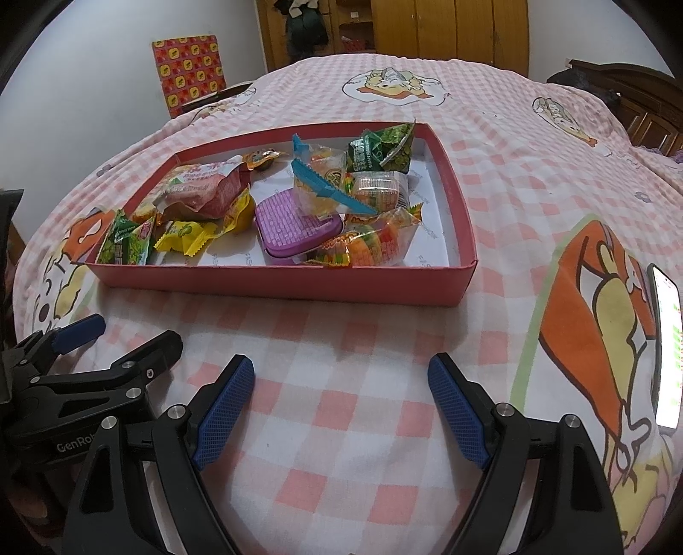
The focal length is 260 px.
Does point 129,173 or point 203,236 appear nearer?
point 203,236

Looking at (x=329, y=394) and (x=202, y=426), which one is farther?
(x=329, y=394)

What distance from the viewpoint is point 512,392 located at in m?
0.093

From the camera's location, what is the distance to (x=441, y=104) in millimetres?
430

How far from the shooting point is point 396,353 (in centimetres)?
11.4

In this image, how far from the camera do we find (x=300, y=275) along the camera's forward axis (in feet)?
0.368

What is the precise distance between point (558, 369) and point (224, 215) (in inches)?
9.09

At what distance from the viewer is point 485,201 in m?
0.170

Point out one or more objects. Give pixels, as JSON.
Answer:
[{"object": "phone", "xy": [667, 342]}]

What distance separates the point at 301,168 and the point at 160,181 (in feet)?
0.680

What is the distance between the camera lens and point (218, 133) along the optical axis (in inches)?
13.86

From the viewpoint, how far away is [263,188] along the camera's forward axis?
20.3cm

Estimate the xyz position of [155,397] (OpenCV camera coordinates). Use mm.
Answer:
(-101, 59, 106)

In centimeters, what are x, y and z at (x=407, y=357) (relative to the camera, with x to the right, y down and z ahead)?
(2.9, 3.2, 11.2)

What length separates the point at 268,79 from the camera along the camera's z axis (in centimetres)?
66.2

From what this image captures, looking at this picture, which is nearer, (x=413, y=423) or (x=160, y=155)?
(x=413, y=423)

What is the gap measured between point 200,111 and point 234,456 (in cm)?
90.9

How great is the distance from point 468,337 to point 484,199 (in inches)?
4.63
